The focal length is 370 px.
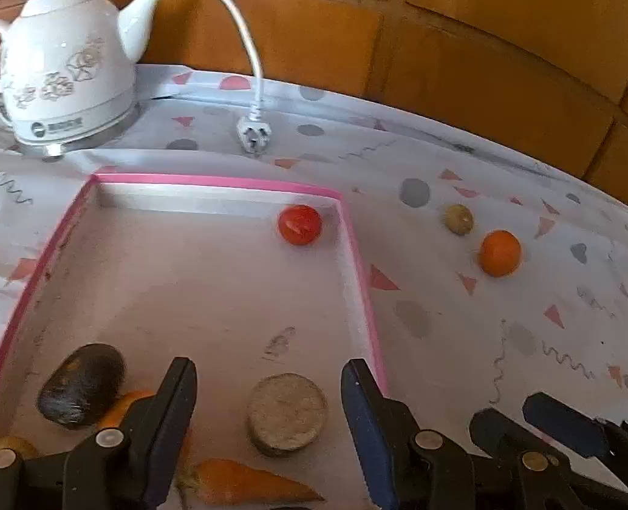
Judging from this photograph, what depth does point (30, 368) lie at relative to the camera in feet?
0.498

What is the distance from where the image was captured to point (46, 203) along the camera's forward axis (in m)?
0.242

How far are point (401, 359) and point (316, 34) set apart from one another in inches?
14.57

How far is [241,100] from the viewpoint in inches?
15.88

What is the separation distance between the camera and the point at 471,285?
282 mm

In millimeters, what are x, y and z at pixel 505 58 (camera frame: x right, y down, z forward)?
(252, -250, 385)

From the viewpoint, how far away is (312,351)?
0.203m

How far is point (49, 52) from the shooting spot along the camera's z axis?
9.12 inches

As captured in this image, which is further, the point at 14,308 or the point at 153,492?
the point at 14,308

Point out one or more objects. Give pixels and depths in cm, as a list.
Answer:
- small red tomato (299,224): 24.8 cm
- dark oval avocado (81,384): 12.6 cm
- rectangular tray (355,258): 22.3 cm
- pale-topped cut round (286,413): 14.8 cm
- orange carrot (251,481): 13.3 cm

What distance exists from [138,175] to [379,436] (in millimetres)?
237

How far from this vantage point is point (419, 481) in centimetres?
6.9

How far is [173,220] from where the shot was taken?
0.828ft

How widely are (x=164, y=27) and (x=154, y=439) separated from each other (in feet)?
1.534

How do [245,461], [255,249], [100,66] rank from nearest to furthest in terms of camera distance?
1. [245,461]
2. [255,249]
3. [100,66]

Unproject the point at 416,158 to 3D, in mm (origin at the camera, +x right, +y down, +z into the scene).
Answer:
(116, -107, 396)

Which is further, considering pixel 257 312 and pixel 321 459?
pixel 257 312

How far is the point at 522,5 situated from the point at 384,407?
48.6 centimetres
